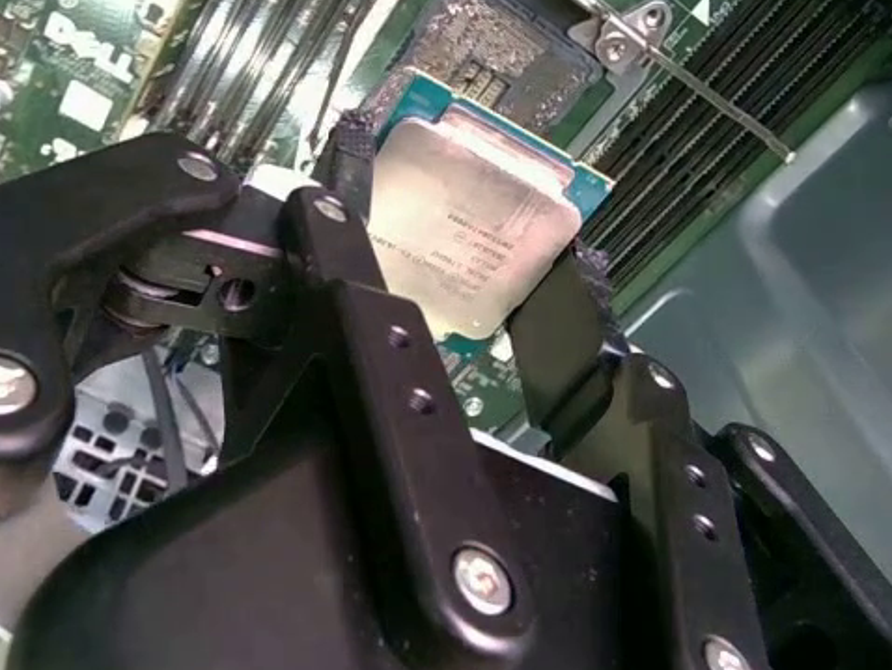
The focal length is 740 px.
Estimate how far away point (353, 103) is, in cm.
21.8
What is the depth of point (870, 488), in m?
0.154
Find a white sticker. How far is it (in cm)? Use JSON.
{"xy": [86, 105], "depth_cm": 22.4}
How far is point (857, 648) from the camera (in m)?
0.086
